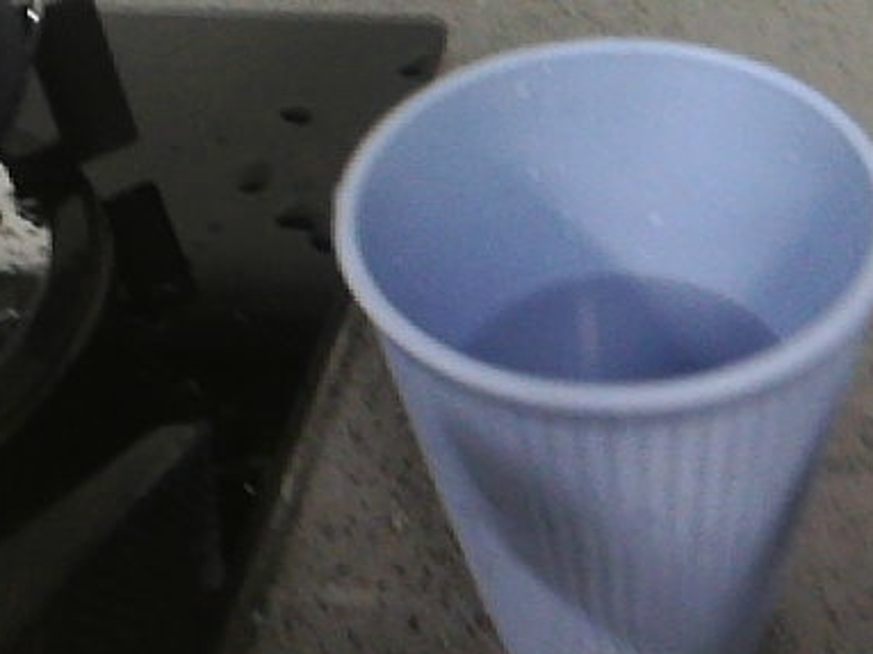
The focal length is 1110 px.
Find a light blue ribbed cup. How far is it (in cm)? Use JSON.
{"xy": [618, 251], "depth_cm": 22.0}
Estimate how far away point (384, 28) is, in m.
0.411
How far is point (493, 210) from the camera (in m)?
0.206
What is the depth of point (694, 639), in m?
0.189
